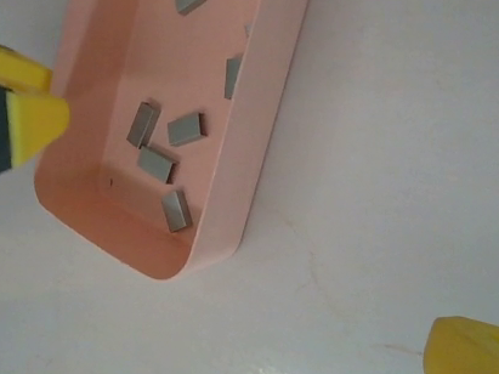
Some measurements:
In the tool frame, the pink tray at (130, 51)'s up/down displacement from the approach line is 0.004 m up.
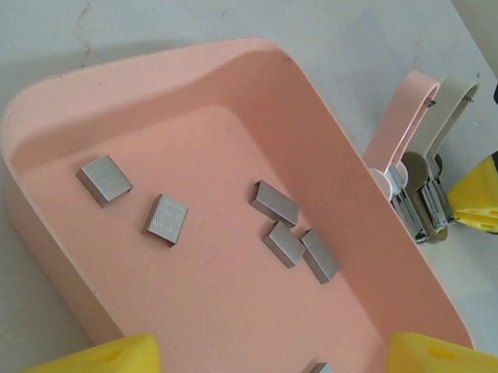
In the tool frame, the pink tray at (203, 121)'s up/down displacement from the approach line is 0.023 m up.
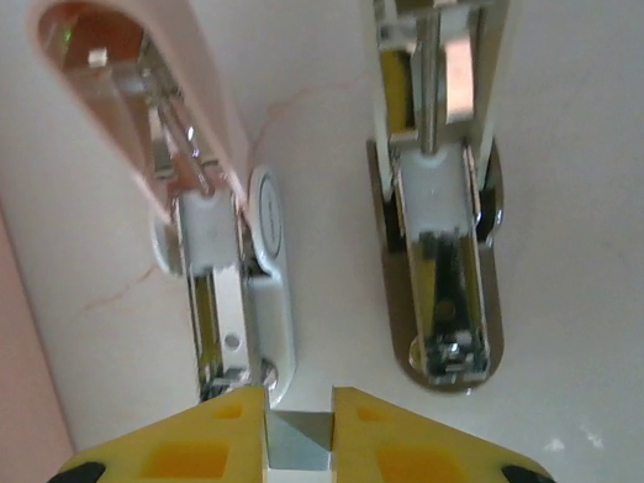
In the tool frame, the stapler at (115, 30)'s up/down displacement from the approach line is 0.068 m up.
